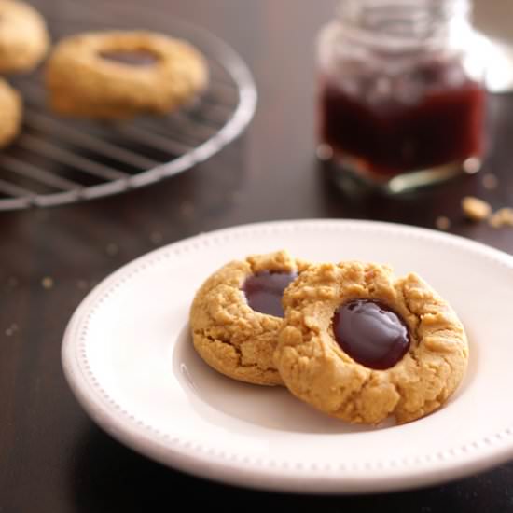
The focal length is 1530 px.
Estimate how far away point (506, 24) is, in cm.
65.9
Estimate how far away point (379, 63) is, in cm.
59.7
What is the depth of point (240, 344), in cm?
46.0
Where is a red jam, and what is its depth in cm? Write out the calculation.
Location: (404, 120)
Edge pixels: (320, 126), (482, 115)
Size in pixels = √((482 − 320)² + (126 − 115)²) = 162 px
Actual size ≈ 6.4 cm
Distance from the camera = focal length × actual size ÷ size in pixels = 1530 × 6.4 ÷ 162 = 60.4 cm
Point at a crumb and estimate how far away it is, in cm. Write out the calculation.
Location: (476, 208)
Edge pixels: (462, 201), (489, 215)
Size in pixels = √((489 − 462)² + (215 − 201)²) = 30 px
Actual size ≈ 1.2 cm
Distance from the camera = focal length × actual size ÷ size in pixels = 1530 × 1.2 ÷ 30 = 61.2 cm
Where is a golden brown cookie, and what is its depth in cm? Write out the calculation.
Location: (370, 340)
Edge pixels: (284, 320), (464, 370)
Size in pixels = √((464 − 284)² + (370 − 320)²) = 187 px
Actual size ≈ 5.4 cm
Distance from the camera = focal length × actual size ÷ size in pixels = 1530 × 5.4 ÷ 187 = 44.2 cm
